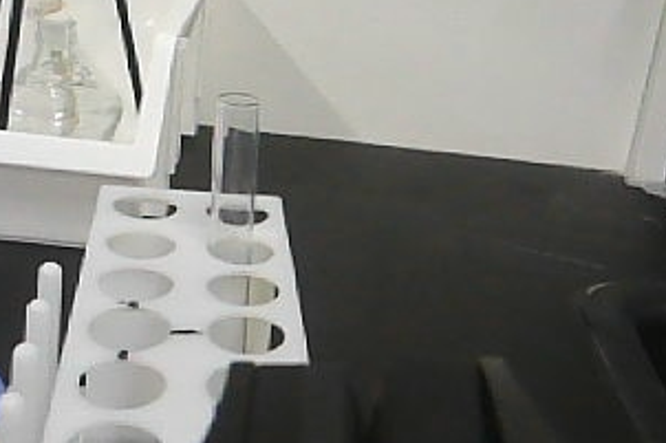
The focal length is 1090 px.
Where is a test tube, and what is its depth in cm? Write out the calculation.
Pixel: (237, 109)
Edge pixels: (231, 261), (237, 93)
Apparent span = sqrt((237 - 231)**2 + (261 - 93)**2) = 168 px
Real span ~ 5.9 cm
Depth = focal length * real span / apparent span = 1090 * 5.9 / 168 = 38.3 cm
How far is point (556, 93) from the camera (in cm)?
78.0
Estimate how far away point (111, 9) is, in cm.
63.8
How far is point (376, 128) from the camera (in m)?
0.785
